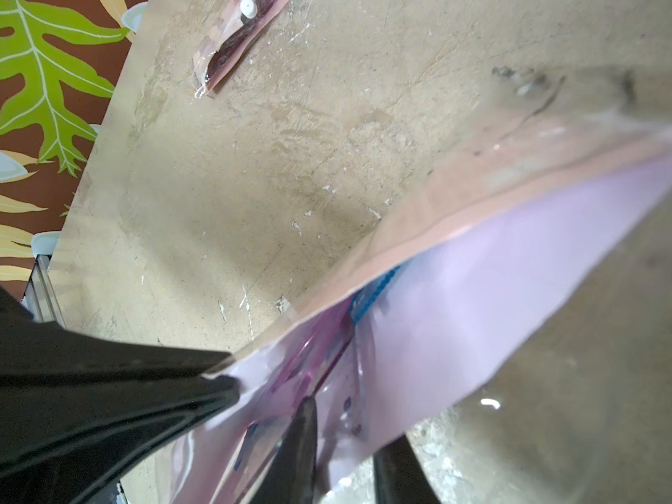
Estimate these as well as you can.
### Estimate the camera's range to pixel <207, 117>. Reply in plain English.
From the viewpoint of this photo, pixel <207, 117> is 11.0 in away.

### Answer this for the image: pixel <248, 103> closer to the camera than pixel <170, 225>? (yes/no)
yes

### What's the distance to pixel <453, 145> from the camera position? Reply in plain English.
From the viewpoint of this photo, pixel <453, 145> is 5.7 in away.

